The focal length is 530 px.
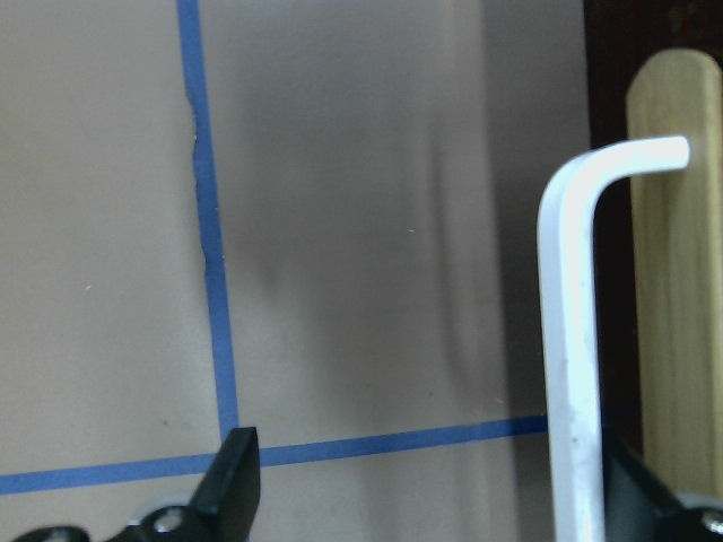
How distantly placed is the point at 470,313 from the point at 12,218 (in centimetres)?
23.6

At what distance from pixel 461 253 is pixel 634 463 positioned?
0.590 feet

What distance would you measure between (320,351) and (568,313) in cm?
17.1

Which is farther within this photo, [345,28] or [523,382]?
[523,382]

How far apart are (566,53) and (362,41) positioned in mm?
112

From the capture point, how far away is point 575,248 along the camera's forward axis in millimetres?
137

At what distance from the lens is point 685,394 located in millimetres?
151

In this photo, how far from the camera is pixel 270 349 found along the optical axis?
280 millimetres

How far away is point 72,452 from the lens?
10.61 inches

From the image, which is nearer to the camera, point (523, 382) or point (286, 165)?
point (286, 165)

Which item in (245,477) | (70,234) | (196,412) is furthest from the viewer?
(196,412)

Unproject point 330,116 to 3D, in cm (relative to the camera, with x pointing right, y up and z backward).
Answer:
(-2.1, 7.9, -27.1)

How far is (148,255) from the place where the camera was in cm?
26.5

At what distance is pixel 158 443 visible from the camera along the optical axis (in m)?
0.276

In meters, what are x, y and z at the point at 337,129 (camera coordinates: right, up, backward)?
(-0.017, 0.073, -0.273)

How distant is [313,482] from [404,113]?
206mm

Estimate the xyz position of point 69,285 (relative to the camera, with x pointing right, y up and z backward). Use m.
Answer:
(-0.149, -0.008, -0.260)

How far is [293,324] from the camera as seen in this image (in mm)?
281

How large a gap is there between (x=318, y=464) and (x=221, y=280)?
0.114 metres

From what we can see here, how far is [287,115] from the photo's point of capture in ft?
0.879

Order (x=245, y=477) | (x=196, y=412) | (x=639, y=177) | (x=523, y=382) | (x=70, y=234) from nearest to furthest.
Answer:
(x=245, y=477) < (x=639, y=177) < (x=70, y=234) < (x=196, y=412) < (x=523, y=382)

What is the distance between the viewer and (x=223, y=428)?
0.281 m

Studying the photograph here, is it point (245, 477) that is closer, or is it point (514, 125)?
point (245, 477)
